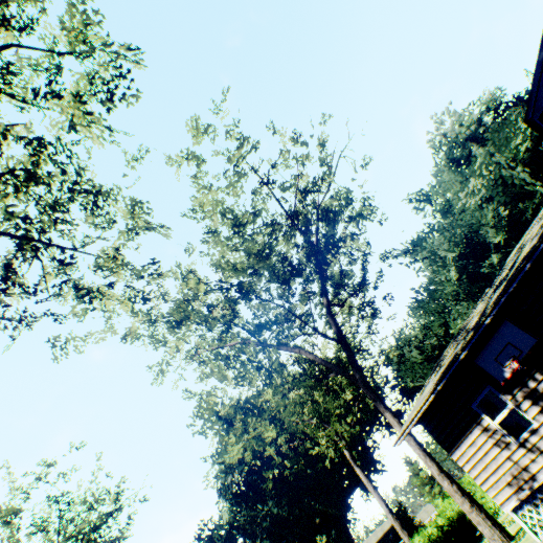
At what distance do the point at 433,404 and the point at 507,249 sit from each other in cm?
2027

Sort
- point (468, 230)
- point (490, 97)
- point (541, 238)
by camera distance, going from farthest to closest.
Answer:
point (490, 97) → point (468, 230) → point (541, 238)

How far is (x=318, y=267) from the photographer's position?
21.1 m

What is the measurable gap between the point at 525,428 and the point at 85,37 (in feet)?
73.1

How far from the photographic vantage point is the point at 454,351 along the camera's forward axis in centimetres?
1128

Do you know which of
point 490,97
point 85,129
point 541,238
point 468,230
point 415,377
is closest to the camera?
point 541,238

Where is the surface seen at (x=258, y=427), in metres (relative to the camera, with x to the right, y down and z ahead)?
(-1.35, 17.47, 36.36)

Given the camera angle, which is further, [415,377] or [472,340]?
[415,377]

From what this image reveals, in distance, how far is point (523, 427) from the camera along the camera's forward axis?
13.2 metres

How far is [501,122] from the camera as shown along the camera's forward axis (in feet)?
109

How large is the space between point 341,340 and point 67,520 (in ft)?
129

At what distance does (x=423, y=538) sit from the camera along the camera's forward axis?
17.3 meters

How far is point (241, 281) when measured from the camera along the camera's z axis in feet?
59.9

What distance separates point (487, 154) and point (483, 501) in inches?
1007

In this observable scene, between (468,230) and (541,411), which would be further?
(468,230)

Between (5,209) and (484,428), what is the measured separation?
17357 millimetres

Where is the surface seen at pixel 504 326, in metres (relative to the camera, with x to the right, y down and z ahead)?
(6.93, 1.65, 9.35)

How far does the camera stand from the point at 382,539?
184 feet

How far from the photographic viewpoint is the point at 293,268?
21.3m

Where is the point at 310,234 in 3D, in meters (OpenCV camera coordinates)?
(2.53, -2.27, 21.46)

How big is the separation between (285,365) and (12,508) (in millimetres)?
31979

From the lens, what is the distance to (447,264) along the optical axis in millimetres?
30335

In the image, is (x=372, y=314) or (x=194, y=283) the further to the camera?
(x=372, y=314)
